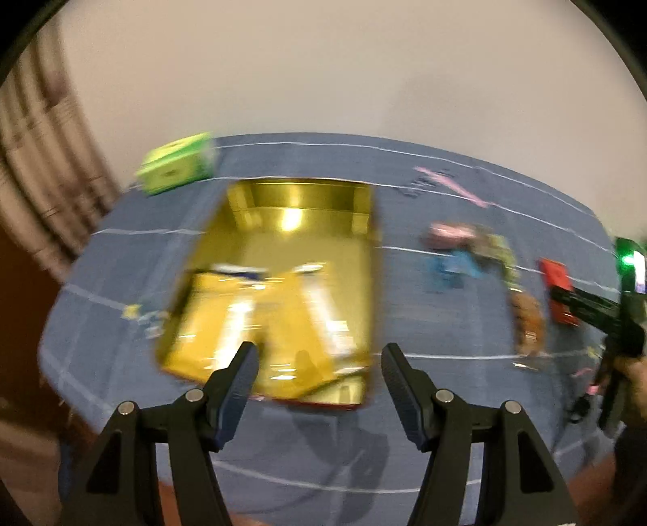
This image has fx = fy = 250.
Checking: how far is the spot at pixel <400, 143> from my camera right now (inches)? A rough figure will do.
It's 17 inches away.

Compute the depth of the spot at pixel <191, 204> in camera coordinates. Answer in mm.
338 millimeters or so.

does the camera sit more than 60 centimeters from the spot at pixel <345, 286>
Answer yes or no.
no

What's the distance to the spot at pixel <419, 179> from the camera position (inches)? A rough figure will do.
The depth is 14 inches.

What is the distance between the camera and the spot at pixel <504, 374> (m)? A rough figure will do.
About 0.19 meters.

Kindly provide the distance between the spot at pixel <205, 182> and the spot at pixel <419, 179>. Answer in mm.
Around 357 millimeters.

